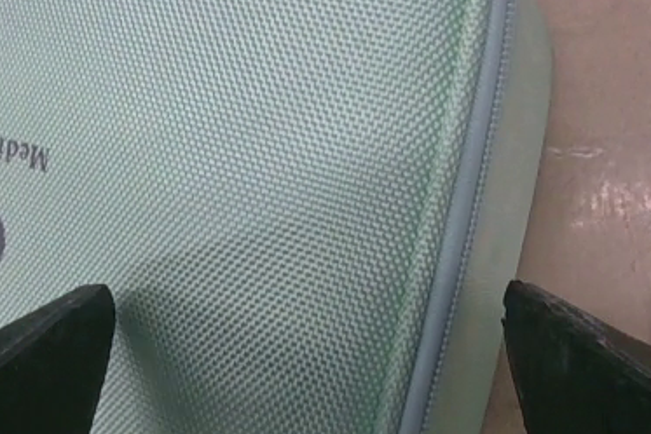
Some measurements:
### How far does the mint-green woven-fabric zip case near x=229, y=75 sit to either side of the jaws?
Around 16 mm to the left.

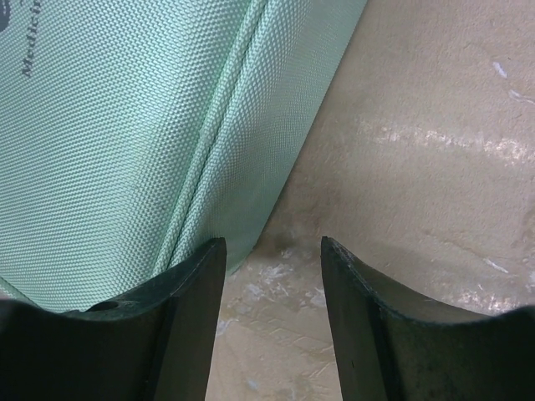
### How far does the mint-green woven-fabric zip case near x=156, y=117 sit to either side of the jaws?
Around 39 mm to the left.

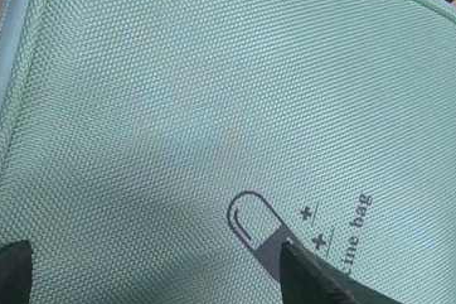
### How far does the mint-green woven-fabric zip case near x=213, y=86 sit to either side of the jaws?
Around 20 mm to the right.

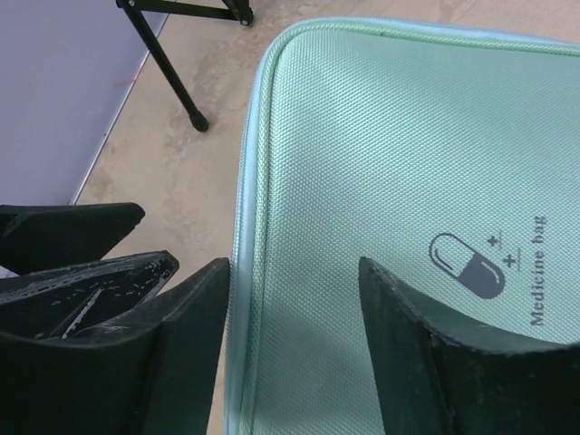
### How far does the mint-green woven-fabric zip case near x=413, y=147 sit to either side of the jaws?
Around 58 mm to the right.

